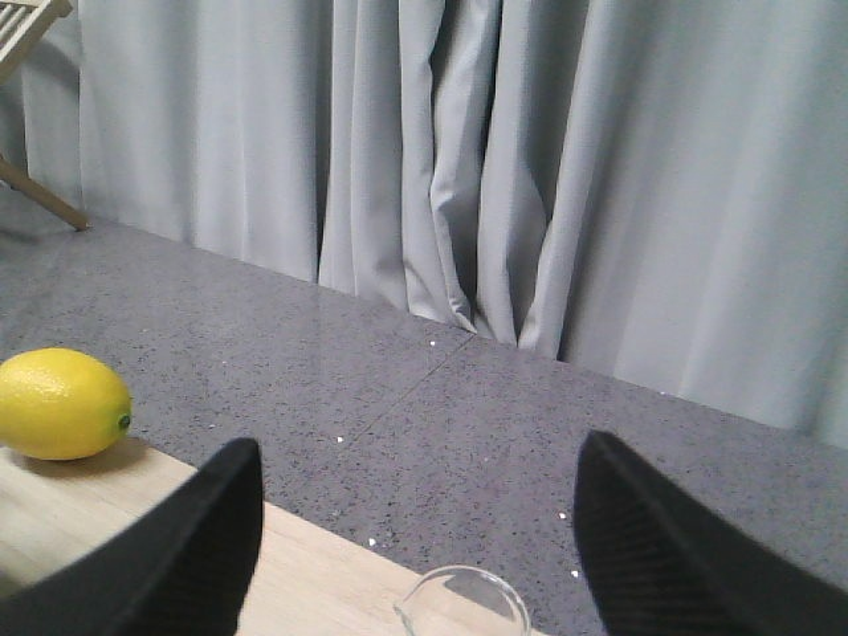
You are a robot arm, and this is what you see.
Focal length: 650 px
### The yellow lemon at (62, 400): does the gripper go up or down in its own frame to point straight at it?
down

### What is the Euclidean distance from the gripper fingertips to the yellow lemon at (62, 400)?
approximately 318 mm

